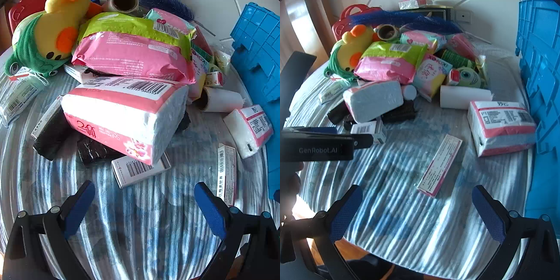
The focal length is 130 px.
Q: Given 5 centimetres, is the pink tissue pack at (122, 121) nearer the camera than that? True or false?
A: false
Q: What's the z-distance of the barcoded box at (139, 170) from the camera? Round it.
A: about 14 centimetres
Q: Tell me the distance between the pink tissue pack at (122, 121) and the barcoded box at (139, 170). Round it.
A: about 6 centimetres
Q: Next, the distance between the striped cloth at (144, 237) and pixel (218, 239). Round it.
A: about 13 centimetres
Q: Less than 40 centimetres between the lens and pixel (164, 184)? True or false?
A: true
